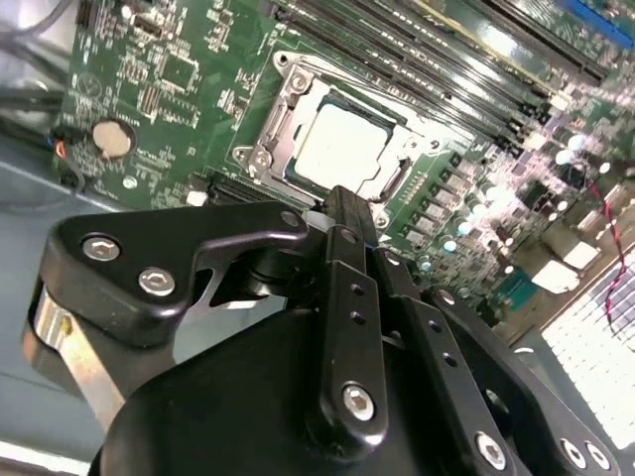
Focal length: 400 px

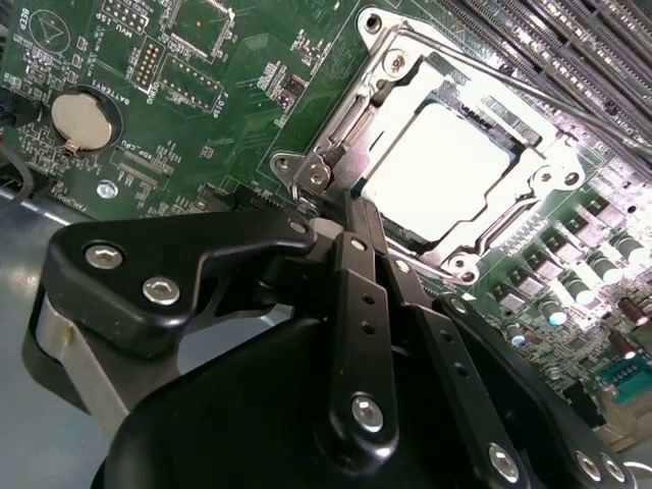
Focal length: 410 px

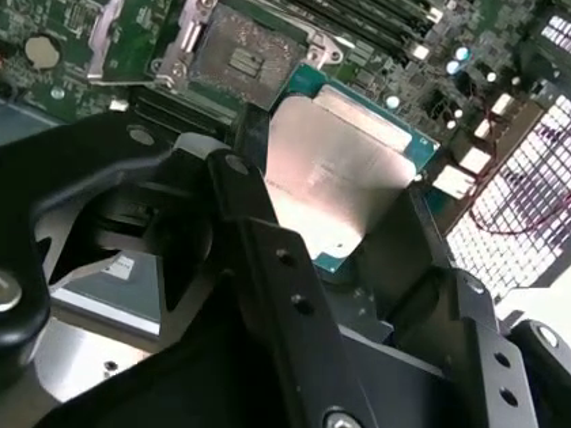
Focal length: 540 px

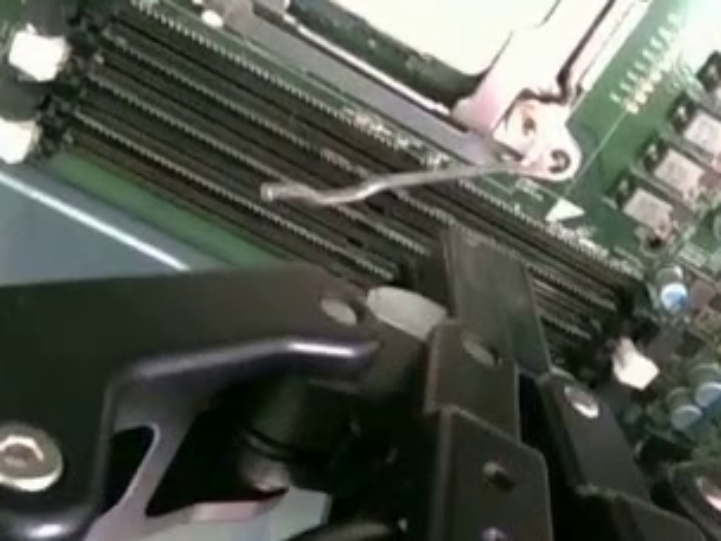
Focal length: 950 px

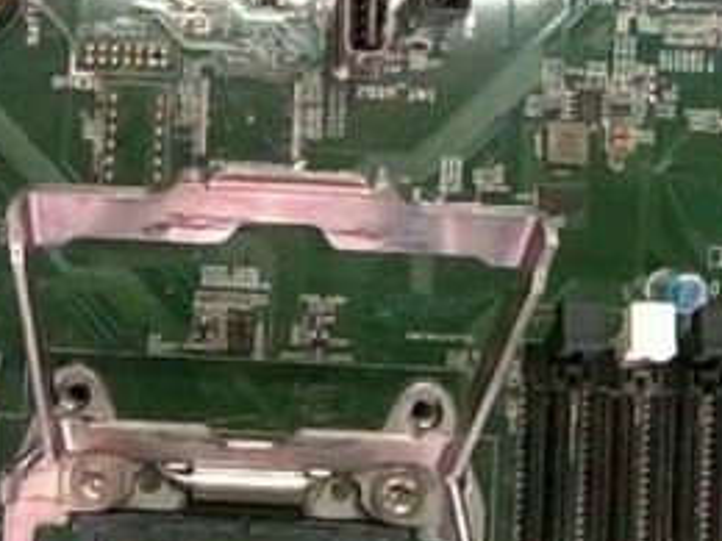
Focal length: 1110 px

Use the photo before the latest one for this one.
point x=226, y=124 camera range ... 8.3in.
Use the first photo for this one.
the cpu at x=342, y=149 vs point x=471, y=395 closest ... Point x=471, y=395.
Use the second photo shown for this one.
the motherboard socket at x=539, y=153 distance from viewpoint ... 5.6in.
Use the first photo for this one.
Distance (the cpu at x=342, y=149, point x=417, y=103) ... 1.8in.
